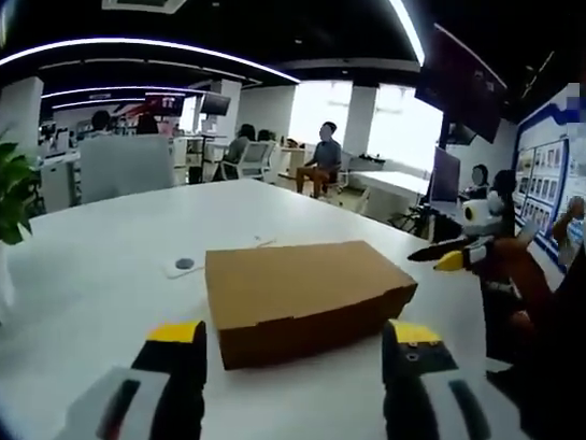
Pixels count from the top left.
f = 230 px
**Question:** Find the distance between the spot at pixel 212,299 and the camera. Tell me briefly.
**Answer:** Maybe 24 cm.

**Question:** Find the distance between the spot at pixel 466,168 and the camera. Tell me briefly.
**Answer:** Maybe 346 cm.

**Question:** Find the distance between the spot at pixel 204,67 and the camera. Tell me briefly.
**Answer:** Maybe 432 cm.

